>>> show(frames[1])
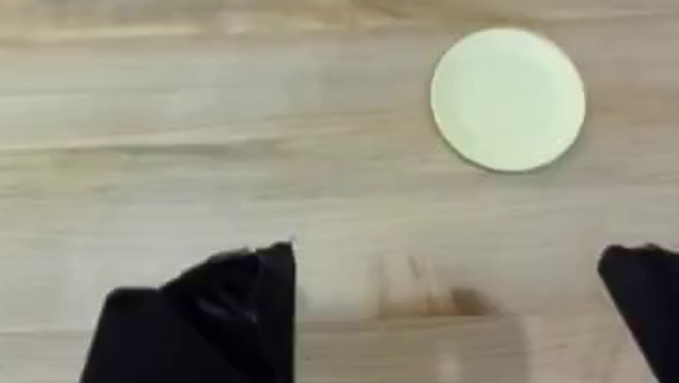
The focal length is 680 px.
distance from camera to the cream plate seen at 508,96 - 0.53 meters
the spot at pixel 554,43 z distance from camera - 0.55 meters
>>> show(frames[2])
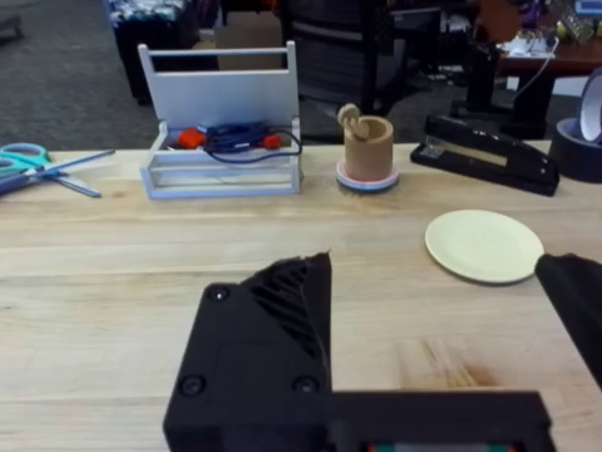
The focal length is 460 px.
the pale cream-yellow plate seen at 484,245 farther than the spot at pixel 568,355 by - 0.11 meters
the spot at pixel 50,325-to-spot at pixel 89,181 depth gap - 0.20 meters
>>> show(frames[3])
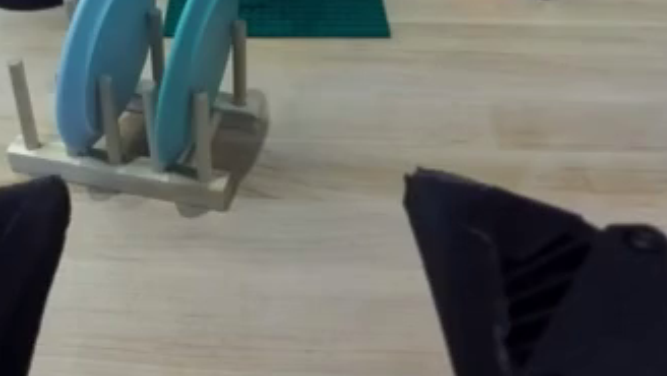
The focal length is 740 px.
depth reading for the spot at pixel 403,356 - 0.34 meters
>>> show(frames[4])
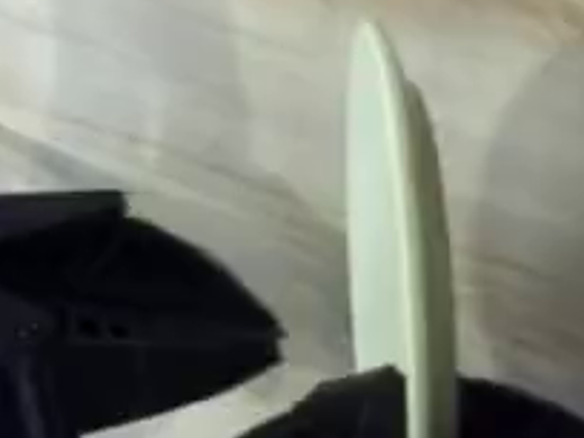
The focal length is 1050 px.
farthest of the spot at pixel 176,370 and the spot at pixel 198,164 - the spot at pixel 198,164
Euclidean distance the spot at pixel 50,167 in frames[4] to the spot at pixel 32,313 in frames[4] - 0.21 meters
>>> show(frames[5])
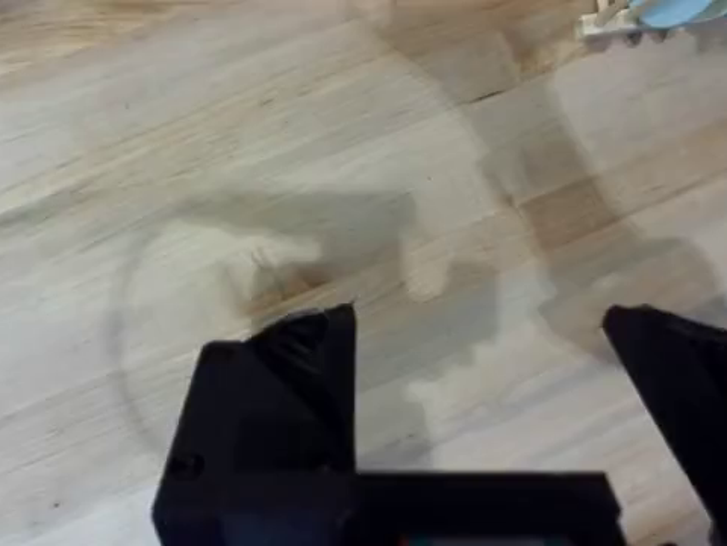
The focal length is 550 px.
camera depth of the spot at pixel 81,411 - 0.41 meters
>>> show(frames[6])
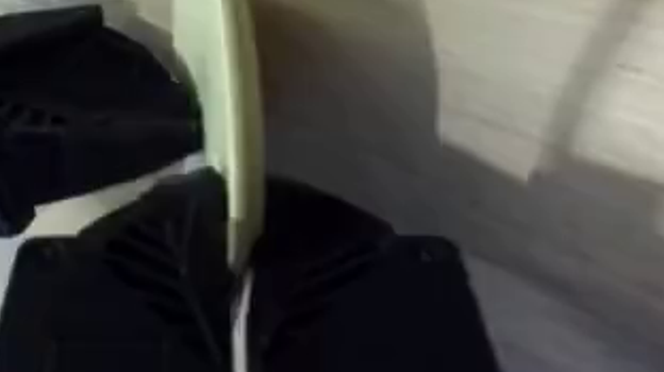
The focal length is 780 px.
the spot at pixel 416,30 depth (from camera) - 0.20 meters
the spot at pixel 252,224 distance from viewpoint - 0.16 meters
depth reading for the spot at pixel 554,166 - 0.19 meters
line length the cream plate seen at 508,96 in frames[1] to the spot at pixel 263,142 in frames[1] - 0.19 meters
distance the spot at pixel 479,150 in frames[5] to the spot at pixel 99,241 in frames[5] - 0.30 meters
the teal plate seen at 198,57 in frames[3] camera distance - 0.34 meters
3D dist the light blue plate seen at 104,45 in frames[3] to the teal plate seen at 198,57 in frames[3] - 0.05 meters
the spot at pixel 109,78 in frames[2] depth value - 3.84 meters
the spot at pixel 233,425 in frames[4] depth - 0.38 meters
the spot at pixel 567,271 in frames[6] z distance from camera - 0.19 meters
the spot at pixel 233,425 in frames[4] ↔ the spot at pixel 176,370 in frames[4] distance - 0.12 meters
